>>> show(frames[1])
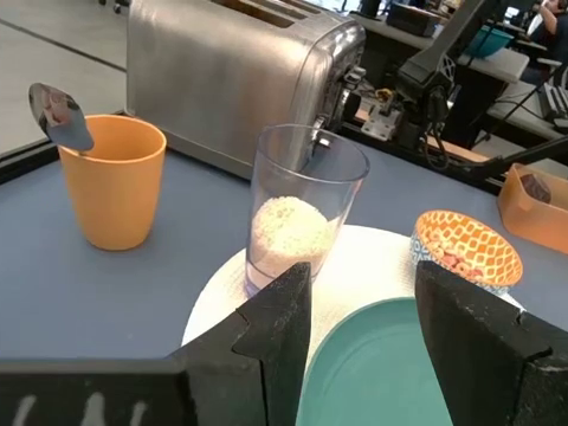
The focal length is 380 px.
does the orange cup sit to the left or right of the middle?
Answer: left
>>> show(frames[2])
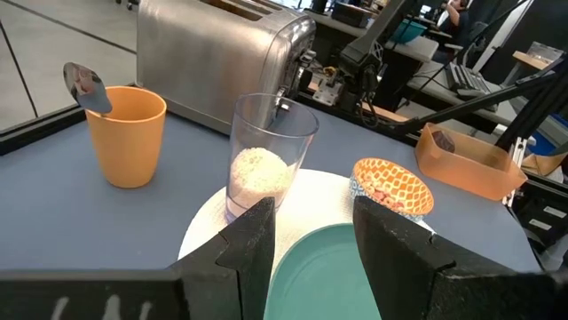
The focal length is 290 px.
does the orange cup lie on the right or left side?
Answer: left
